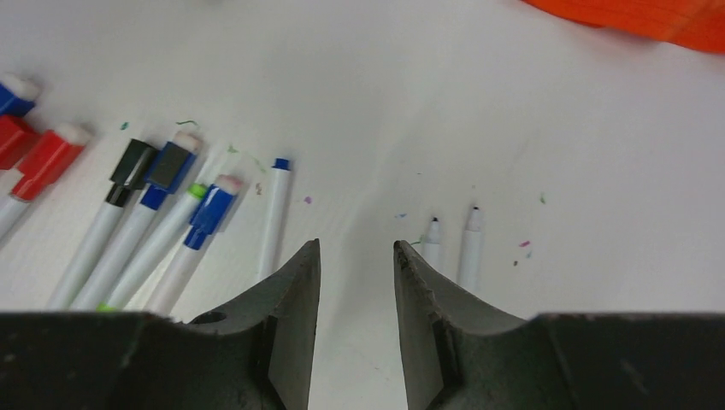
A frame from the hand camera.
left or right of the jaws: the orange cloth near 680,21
right
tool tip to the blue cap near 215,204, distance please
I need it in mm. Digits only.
79
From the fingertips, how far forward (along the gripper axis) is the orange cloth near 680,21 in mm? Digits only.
130
